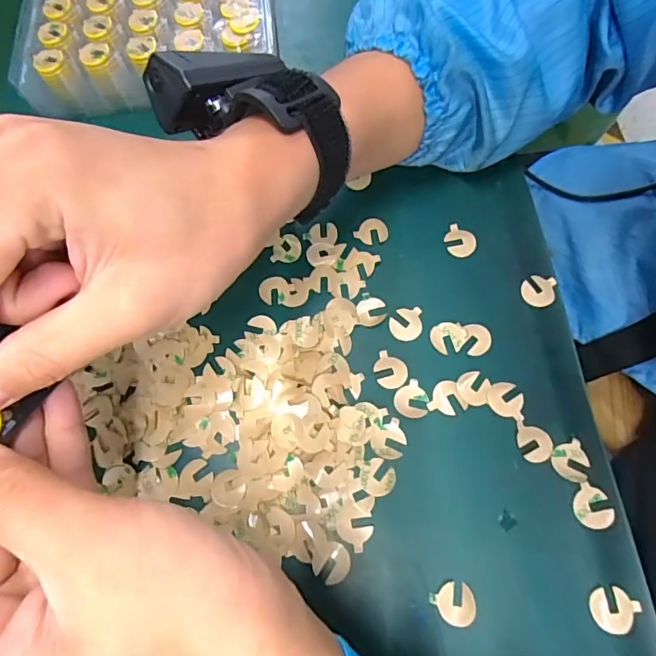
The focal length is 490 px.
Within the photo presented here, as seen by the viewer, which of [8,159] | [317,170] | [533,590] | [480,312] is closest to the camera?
[8,159]

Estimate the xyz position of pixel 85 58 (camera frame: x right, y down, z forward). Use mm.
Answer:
(-156, -174, 289)

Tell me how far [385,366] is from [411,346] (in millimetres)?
18

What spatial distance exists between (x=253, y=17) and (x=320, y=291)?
0.600 feet

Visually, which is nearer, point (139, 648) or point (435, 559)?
point (139, 648)

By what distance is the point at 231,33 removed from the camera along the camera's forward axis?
290 millimetres

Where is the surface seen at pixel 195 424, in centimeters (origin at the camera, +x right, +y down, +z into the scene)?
(-7.0, 5.0, 25.5)

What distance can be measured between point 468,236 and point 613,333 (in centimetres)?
25.0

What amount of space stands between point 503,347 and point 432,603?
0.127 meters

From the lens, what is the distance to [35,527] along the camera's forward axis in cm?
13.7

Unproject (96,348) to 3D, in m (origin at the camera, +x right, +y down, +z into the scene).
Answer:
(-0.079, 0.007, 0.161)

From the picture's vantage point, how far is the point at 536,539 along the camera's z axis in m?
0.243

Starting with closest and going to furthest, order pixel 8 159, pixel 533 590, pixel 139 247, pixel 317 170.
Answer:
pixel 8 159 → pixel 139 247 → pixel 317 170 → pixel 533 590

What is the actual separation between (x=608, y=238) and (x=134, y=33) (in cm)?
43.6

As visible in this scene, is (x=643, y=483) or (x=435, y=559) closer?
(x=435, y=559)

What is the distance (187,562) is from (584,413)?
8.17 inches

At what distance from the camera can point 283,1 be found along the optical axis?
1.133ft

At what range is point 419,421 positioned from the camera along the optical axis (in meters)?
0.257

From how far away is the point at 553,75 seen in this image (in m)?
0.262

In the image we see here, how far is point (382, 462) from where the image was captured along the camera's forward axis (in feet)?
0.828

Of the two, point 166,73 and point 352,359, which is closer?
point 166,73

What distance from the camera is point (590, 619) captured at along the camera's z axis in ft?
0.763

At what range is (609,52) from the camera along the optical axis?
0.267m
